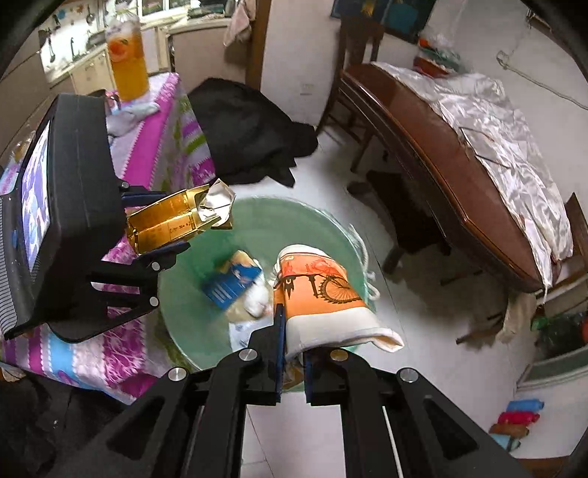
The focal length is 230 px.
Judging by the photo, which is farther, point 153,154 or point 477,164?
point 477,164

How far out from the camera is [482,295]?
45.33 inches

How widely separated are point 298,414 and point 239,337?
721 mm

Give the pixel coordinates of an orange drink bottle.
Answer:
(126, 57)

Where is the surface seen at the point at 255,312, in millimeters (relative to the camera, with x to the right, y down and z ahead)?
(-66, 126, 376)

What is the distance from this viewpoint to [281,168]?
1340mm

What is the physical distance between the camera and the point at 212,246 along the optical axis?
34.1 centimetres

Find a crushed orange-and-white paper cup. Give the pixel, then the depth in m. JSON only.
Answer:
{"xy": [320, 296], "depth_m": 0.102}

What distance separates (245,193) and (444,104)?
106.3 centimetres

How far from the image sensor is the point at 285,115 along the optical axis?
1443mm

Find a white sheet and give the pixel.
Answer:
[480,121]

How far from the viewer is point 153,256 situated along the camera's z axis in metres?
0.16

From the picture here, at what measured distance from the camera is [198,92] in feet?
4.01

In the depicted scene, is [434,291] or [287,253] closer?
[287,253]

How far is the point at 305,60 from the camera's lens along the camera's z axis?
1.15m

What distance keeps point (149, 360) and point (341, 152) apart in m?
1.63

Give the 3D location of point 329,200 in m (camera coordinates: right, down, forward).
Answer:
(0.204, -0.222, 1.303)

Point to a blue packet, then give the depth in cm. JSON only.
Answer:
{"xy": [230, 280], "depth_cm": 39.1}

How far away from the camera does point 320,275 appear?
4.61 inches

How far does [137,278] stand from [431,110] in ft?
2.83

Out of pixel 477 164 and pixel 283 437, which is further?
pixel 283 437

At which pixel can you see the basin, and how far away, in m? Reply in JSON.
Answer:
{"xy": [256, 218], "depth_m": 0.344}
